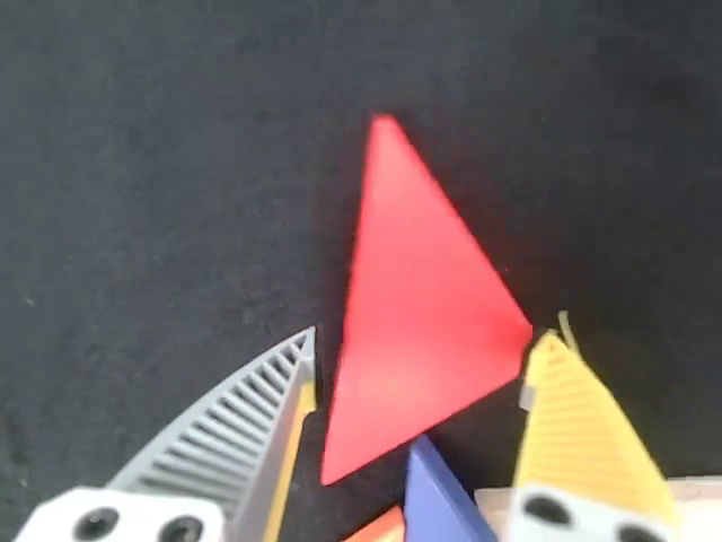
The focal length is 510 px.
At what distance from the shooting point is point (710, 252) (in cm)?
12.6

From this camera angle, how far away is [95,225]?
0.116 metres

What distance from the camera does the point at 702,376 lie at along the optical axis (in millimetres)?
137

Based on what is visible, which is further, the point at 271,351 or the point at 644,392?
the point at 644,392

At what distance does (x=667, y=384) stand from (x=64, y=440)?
16.1 cm

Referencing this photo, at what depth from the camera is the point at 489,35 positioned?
10.7 cm

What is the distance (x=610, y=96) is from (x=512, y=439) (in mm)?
90

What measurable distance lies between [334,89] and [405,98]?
0.051 ft

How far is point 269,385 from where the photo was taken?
10.3 cm

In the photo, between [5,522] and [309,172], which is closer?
[309,172]

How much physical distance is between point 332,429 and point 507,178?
78mm

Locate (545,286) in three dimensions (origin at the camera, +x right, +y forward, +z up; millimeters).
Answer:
(46, 128, -4)

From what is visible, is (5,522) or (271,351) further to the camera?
(5,522)

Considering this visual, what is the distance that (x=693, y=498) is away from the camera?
0.148m

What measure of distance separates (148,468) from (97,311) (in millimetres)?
54

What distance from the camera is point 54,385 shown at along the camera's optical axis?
12.9 centimetres

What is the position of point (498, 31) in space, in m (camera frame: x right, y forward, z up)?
(0.029, 0.107, 0.050)

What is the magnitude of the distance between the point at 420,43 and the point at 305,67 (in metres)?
0.025

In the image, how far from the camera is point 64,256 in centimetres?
11.8

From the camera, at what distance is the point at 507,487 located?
0.481 feet

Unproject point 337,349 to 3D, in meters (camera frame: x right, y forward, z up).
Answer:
(-0.006, 0.131, -0.020)
